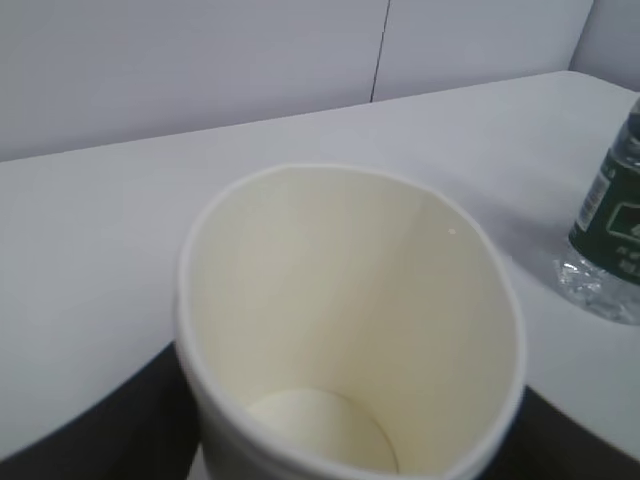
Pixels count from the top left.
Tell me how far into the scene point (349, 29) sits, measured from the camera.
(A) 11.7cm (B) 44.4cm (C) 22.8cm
B

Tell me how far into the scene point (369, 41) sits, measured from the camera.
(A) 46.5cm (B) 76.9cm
A

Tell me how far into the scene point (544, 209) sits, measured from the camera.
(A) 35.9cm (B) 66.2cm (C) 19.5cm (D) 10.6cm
A

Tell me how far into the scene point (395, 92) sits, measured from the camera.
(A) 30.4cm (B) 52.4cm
B

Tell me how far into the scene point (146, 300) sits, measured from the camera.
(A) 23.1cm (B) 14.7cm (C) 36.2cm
A

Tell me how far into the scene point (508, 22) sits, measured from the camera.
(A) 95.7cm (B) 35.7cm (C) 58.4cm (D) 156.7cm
C

